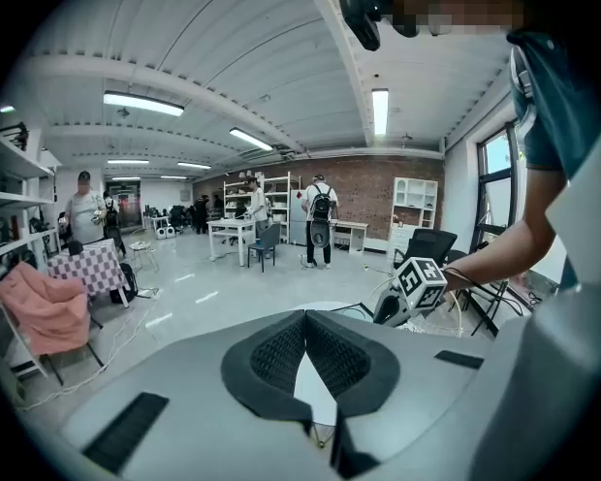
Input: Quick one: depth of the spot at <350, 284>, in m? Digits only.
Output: 2.271
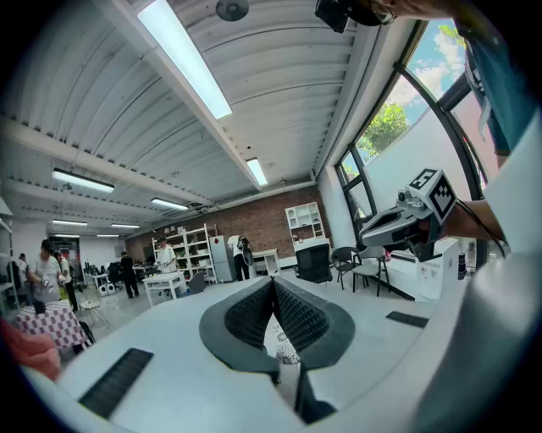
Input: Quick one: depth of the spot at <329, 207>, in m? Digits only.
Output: 3.943
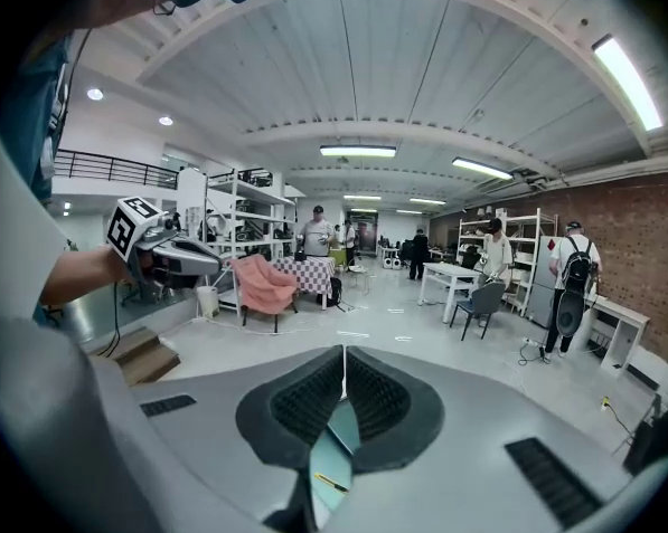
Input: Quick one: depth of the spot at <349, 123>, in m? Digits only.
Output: 2.176
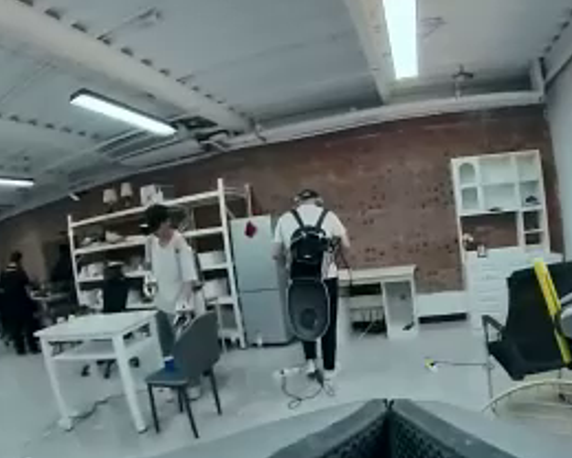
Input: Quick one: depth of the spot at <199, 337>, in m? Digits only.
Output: 2.305
